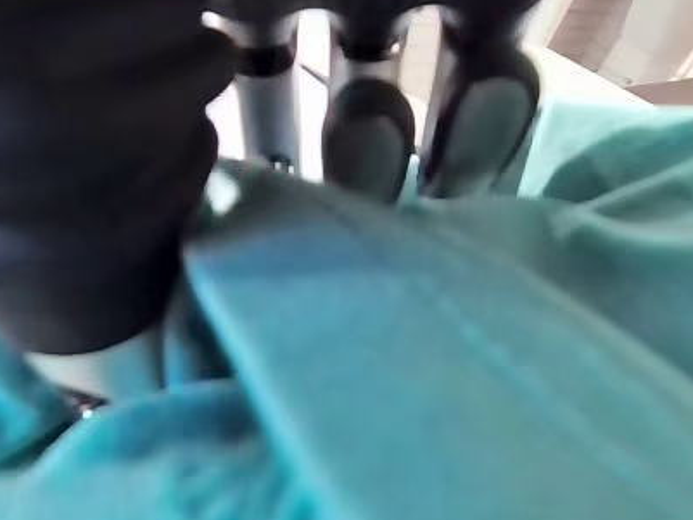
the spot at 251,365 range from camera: 0.06 m
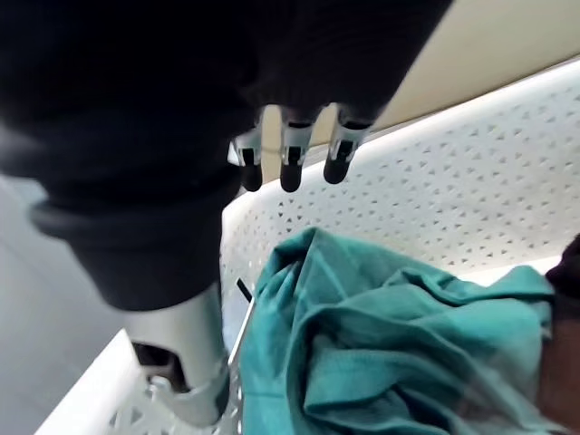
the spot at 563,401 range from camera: 0.11 m
